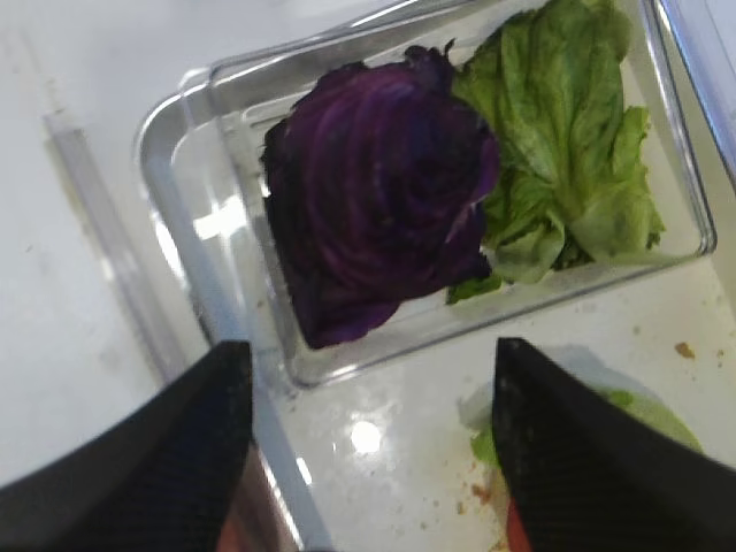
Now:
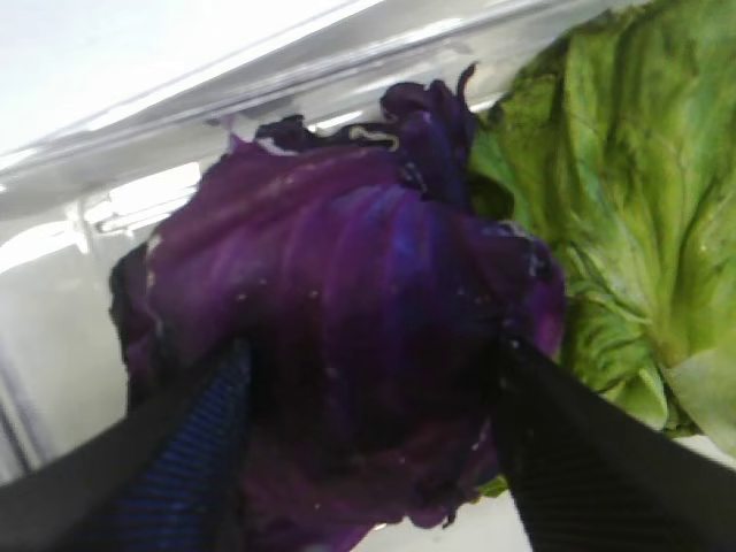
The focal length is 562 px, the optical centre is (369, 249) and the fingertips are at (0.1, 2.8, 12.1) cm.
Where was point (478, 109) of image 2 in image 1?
[456, 65]
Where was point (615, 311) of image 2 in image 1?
[533, 177]
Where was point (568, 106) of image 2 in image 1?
[503, 62]
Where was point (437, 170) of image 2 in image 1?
[432, 87]
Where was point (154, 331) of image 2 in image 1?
[286, 160]
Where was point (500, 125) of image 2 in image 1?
[469, 77]
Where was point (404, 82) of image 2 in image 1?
[416, 45]
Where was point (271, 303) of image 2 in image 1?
[348, 140]
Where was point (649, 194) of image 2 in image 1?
[548, 109]
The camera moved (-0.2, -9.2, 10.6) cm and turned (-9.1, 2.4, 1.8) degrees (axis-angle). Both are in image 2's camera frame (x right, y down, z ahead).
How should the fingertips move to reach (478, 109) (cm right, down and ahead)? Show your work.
In image 1: (456, 65)
Lens distortion: small
With the camera's turn undone = (456, 65) rotated by (9.1, -2.4, -1.8) degrees = (429, -41)
Parallax in y = -41 - 109 = -150 px
Pixels from centre = -41 - 249 = -290 px
Depth = (focal length * move down - pixels from centre * move ahead) / parallax = (562 * (-9.2) - (-290) * 10.6) / (-150) = (-5170.4 - (-3074)) / (-150) = -2096.4 / (-150) = 14.0 cm
Right of the camera = (x - centre x) * depth / focal length = (478 - 369) * 14.0 / 562 = 2.7 cm
Down from the camera = (y - centre y) * depth / focal length = (109 - 249) * 14.0 / 562 = -3.5 cm
From the fingertips = (right, down, depth) - fingertips = (2.7, -3.5, 14.0) - (0.1, 2.8, 12.1) = (2.6, -6.3, 1.9) cm
Between the fingers? no
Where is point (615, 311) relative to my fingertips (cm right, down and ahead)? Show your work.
In image 1: (533, 177)
Lens distortion: small
With the camera's turn undone = (533, 177) rotated by (9.1, -2.4, -1.8) degrees = (509, 80)
Parallax in y = 80 - 311 = -231 px
Pixels from centre = 80 - 249 = -169 px
Depth = (focal length * move down - pixels from centre * move ahead) / parallax = (562 * (-9.2) - (-169) * 10.6) / (-231) = (-5170.4 - (-1791.4)) / (-231) = -3379 / (-231) = 14.6 cm
Right of the camera = (x - centre x) * depth / focal length = (615 - 369) * 14.6 / 562 = 6.4 cm
Down from the camera = (y - centre y) * depth / focal length = (311 - 249) * 14.6 / 562 = 1.6 cm
From the fingertips = (right, down, depth) - fingertips = (6.4, 1.6, 14.6) - (0.1, 2.8, 12.1) = (6.3, -1.2, 2.5) cm
Between the fingers? no
